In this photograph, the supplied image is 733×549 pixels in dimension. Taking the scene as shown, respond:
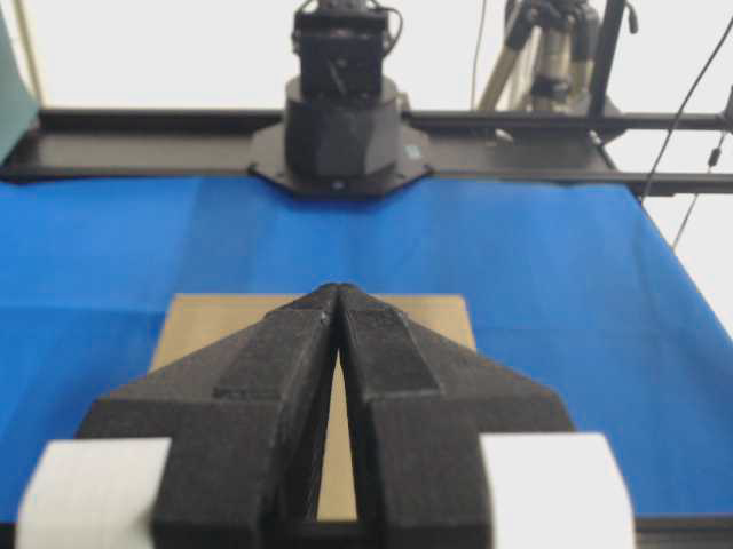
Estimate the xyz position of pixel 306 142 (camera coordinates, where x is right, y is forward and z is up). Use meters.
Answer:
(-0.051, 0.775, 0.135)

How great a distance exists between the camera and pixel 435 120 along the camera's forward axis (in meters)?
0.98

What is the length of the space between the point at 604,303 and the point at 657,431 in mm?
156

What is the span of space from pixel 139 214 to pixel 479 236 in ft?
1.16

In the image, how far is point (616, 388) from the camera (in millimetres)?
523

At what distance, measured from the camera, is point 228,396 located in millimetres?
96

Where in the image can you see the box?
(201, 326)

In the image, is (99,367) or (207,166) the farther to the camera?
(207,166)

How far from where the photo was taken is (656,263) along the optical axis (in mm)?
680

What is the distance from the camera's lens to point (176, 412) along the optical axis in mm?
88

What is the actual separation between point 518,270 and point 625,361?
0.476ft

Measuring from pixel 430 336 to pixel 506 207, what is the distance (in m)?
0.69

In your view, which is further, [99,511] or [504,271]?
[504,271]

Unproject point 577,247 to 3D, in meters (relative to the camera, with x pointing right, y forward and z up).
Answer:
(0.216, 0.706, 0.020)

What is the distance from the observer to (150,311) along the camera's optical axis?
1.976 ft

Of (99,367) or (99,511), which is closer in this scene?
(99,511)

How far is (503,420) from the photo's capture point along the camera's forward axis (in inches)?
3.23

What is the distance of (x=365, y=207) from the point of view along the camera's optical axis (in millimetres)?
780
